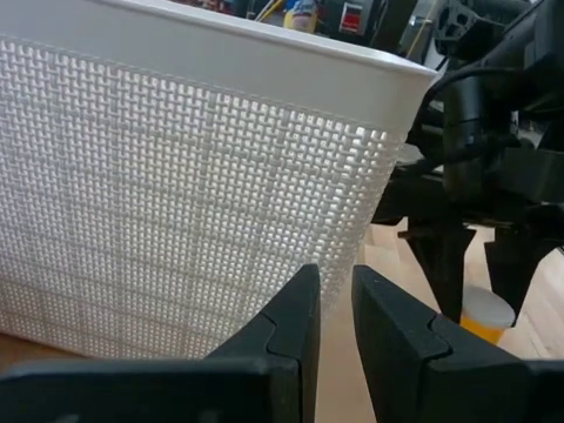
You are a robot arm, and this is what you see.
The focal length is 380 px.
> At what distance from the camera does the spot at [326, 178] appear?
13.9 centimetres.
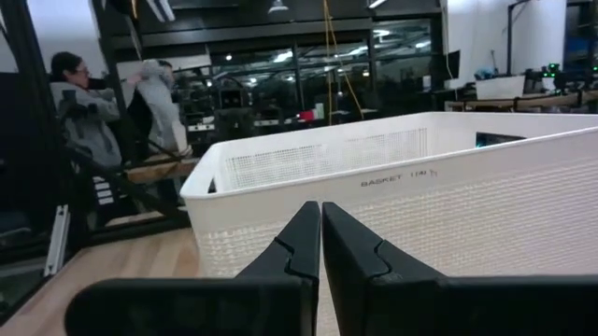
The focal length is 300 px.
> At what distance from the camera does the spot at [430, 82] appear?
354.8 centimetres.
